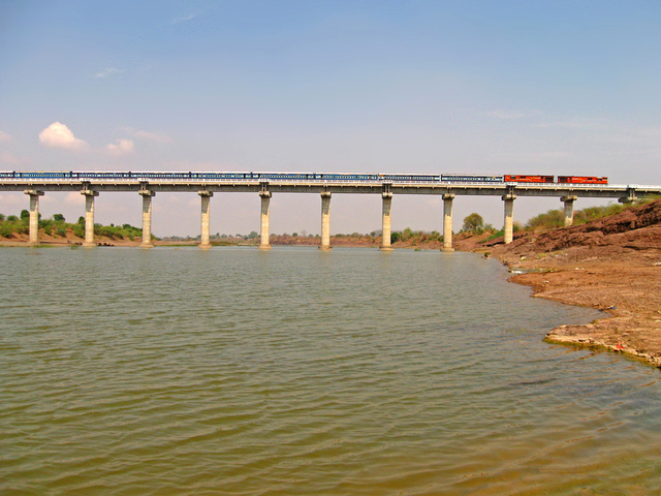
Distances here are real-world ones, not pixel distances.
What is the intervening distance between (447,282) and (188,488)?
2815 cm

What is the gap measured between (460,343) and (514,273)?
2753 cm

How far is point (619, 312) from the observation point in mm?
16375

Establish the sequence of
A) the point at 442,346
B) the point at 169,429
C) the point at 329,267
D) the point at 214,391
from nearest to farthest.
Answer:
the point at 169,429 < the point at 214,391 < the point at 442,346 < the point at 329,267

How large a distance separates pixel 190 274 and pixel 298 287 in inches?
498

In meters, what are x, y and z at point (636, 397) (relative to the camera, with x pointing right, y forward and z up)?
(5.44, 8.59, -2.65)

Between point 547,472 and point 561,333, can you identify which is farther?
point 561,333

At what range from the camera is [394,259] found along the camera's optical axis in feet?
230

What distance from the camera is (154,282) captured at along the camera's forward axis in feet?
94.8

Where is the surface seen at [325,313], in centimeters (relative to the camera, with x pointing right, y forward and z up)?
(-17, 1784, -242)

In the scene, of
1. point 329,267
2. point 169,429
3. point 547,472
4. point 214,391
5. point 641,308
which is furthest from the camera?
point 329,267

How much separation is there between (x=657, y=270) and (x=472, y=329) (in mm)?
15859

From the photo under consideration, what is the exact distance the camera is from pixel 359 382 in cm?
945

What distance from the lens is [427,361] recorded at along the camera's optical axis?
11.1 m

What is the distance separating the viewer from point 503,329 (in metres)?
15.1

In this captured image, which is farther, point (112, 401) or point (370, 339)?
point (370, 339)

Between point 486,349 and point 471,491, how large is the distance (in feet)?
23.6

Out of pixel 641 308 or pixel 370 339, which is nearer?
pixel 370 339

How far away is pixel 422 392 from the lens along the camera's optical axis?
29.2 ft

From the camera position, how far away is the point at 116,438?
682cm

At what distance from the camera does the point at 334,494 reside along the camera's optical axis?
5.44m

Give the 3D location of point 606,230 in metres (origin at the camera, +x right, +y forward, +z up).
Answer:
(26.78, 46.91, 1.65)

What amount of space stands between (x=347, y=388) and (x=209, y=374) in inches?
114
